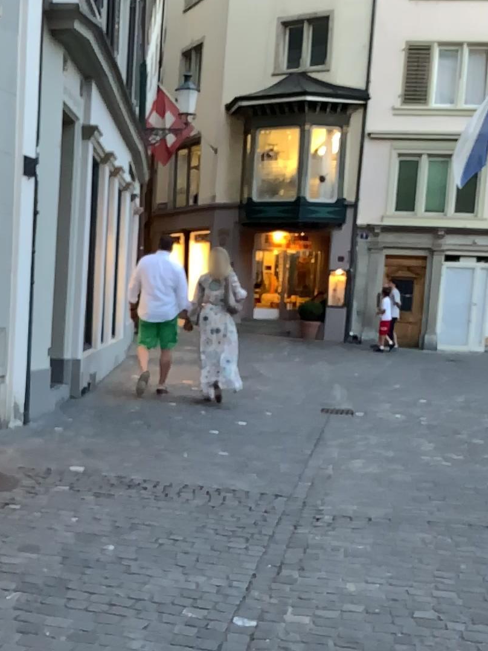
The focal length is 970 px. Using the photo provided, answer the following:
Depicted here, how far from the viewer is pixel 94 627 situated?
3446mm

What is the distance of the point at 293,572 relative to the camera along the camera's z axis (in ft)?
14.2

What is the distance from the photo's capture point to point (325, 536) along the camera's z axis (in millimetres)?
4945

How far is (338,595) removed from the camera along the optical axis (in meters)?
4.02

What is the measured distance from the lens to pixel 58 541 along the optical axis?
178 inches

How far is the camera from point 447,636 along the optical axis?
3.58 meters
